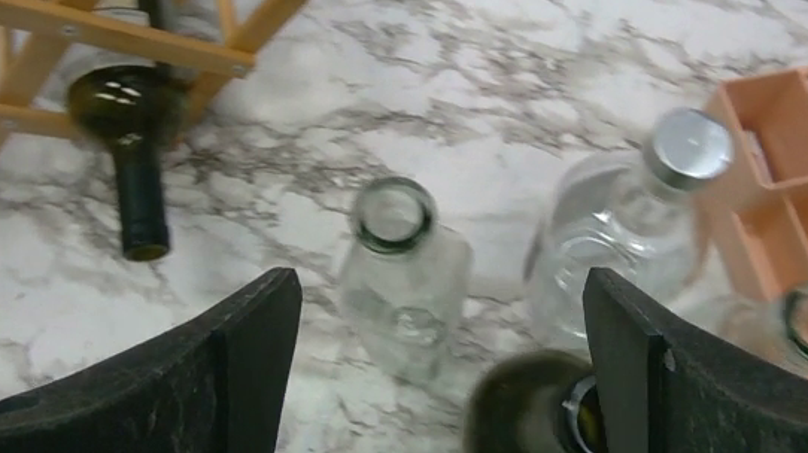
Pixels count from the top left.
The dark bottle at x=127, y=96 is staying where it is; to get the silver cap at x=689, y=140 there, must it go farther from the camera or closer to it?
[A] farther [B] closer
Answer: [A]
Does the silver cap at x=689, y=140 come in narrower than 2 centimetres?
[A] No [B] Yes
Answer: [A]
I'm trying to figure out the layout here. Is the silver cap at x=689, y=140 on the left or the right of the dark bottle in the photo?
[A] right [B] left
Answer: [A]
